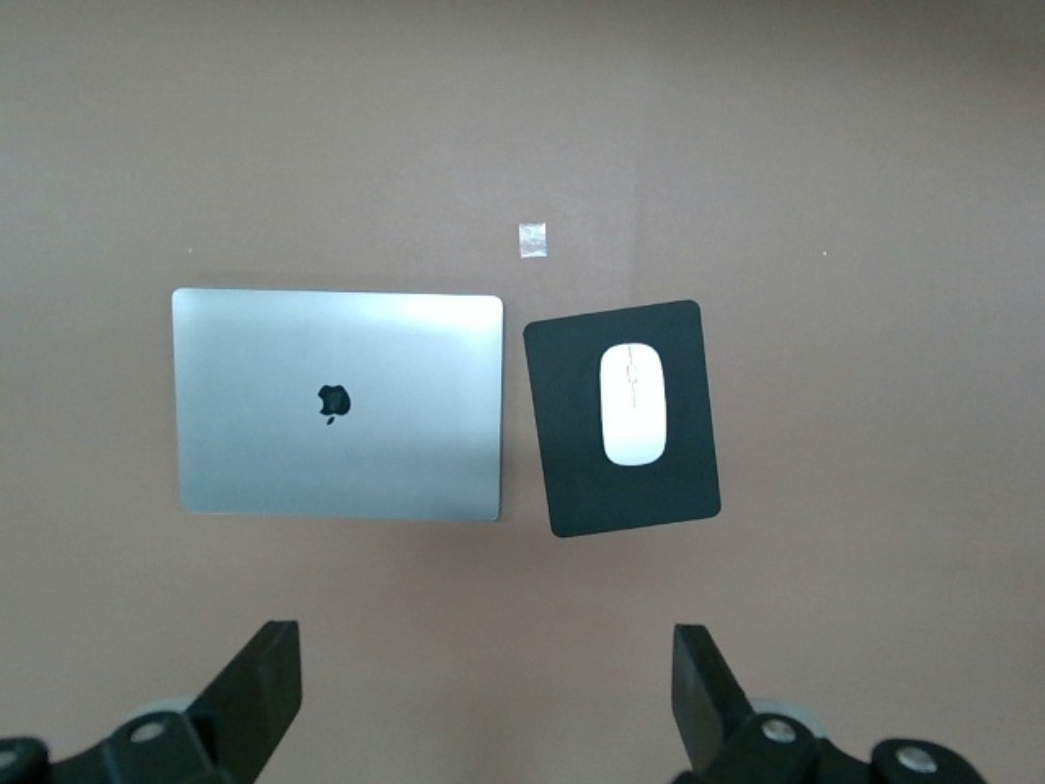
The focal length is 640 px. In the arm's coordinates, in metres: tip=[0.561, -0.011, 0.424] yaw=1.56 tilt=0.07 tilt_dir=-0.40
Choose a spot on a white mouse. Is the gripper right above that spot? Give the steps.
White mouse: pixel (629, 368)
Going straight down, the gripper lands at: (528, 396)
Gap right in the picture ≈ 0.094 m
Gap up in the picture ≈ 0.025 m
Picture right, in the arm's axes = (cos(yaw), sin(yaw)) = (cos(1.56), sin(1.56)) = (0.011, 1.000)
Picture up, in the arm's axes = (-sin(yaw), cos(yaw)) = (-1.000, 0.011)
Move = gap right × picture right + gap up × picture up = 0.094 × (0.011, 1.000) + 0.025 × (-1.000, 0.011) = (-0.024, 0.094) m
New position = tip + move = (0.561, -0.011) + (-0.024, 0.094) = (0.537, 0.083) m
Distance to move = √((-0.024)² + 0.094²) = 0.097 m
Lined up (within 0.02 m)? 0.097 ≥ 0.02, so no
